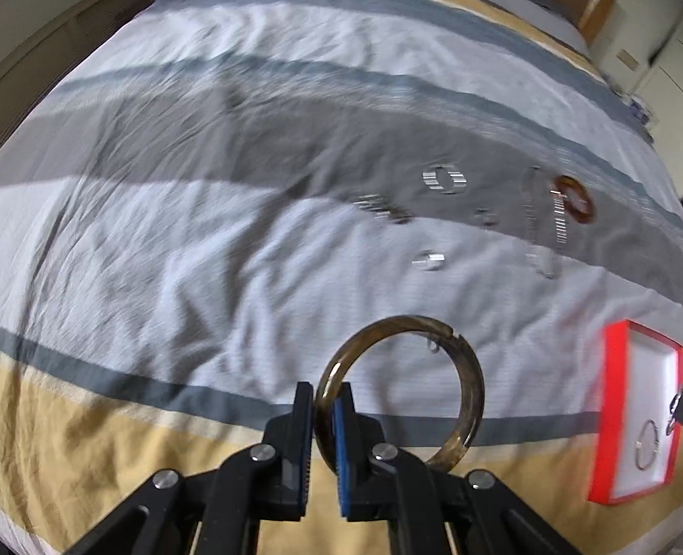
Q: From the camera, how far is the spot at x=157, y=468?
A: 17.1cm
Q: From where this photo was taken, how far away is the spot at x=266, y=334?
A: 22.3cm
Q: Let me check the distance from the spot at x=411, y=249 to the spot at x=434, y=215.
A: 4.9cm
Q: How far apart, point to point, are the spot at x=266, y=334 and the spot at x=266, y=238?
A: 8.1cm
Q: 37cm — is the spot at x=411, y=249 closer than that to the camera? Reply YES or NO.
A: YES
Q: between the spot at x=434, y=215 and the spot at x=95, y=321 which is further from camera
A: the spot at x=434, y=215
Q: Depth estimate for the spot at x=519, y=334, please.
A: 25.3cm
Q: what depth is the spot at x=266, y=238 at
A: 25.5cm
